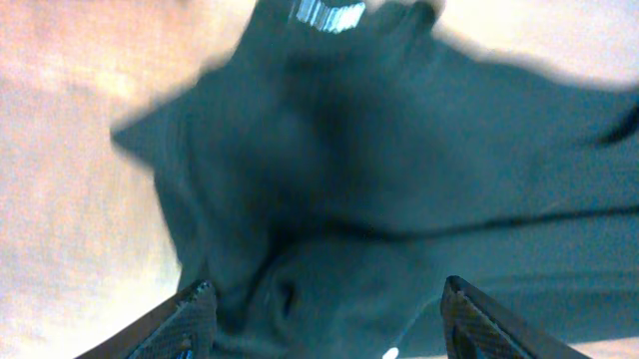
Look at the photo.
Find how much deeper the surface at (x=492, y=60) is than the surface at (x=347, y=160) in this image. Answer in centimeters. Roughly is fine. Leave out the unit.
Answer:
5
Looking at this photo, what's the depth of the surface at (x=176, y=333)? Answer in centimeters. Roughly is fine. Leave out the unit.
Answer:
7
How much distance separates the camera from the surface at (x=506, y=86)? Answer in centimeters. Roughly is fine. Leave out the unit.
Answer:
31
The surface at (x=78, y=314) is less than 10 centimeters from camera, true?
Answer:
no
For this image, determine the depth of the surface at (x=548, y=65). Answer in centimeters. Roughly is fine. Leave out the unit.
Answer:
32
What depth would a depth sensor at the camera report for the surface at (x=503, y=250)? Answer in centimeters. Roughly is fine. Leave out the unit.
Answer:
26
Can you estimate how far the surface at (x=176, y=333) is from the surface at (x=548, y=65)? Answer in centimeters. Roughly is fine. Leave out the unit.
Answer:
39
